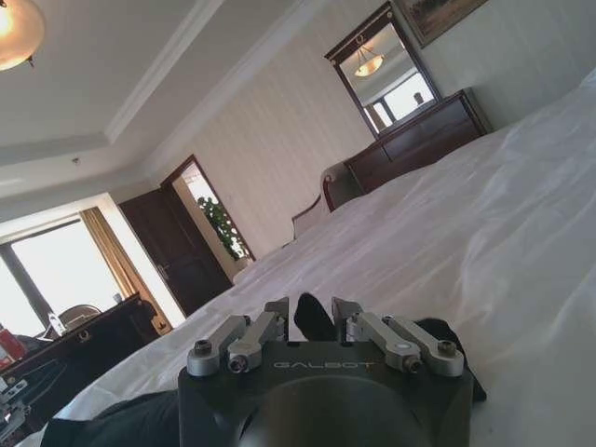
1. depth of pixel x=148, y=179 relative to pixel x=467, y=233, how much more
494.4cm
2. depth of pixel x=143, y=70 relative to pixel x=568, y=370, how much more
319.4cm
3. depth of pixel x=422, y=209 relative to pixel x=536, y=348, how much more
53.6cm
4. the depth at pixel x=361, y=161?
333.2cm
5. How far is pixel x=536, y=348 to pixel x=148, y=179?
576.6cm
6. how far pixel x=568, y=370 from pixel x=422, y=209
58.7cm
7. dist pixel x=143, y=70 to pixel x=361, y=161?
220.7cm
